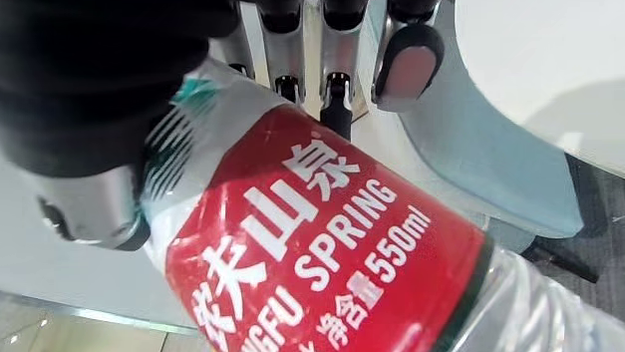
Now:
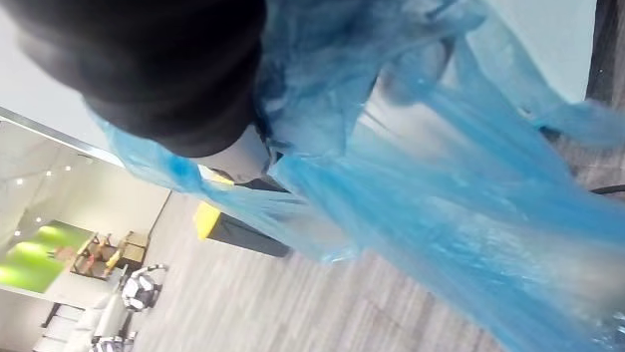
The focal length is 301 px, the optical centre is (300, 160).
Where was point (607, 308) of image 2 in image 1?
out of view
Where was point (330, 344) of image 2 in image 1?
out of view
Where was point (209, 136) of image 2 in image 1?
on the gripper
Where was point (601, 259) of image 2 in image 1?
out of view
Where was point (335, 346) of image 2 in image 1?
out of view
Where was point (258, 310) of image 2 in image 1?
out of view
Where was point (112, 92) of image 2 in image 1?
on the gripper
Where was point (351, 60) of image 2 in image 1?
out of view
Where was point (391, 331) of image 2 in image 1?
out of view
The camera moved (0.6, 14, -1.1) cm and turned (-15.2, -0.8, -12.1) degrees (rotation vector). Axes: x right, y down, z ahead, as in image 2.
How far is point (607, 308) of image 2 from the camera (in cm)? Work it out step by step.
Same point in image 1: out of view, so can't triangulate
Depth ≈ 18.3 cm
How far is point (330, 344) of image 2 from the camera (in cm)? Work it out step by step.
Same point in image 1: out of view, so can't triangulate
Depth ≈ 96.1 cm
